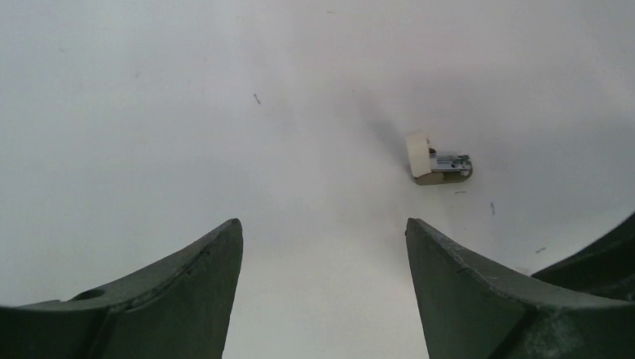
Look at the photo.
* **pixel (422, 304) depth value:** 12.3 cm
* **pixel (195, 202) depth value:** 29.2 cm
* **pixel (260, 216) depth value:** 29.6 cm
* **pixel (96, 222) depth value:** 27.4 cm
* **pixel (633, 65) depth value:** 46.3 cm
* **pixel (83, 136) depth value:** 30.1 cm
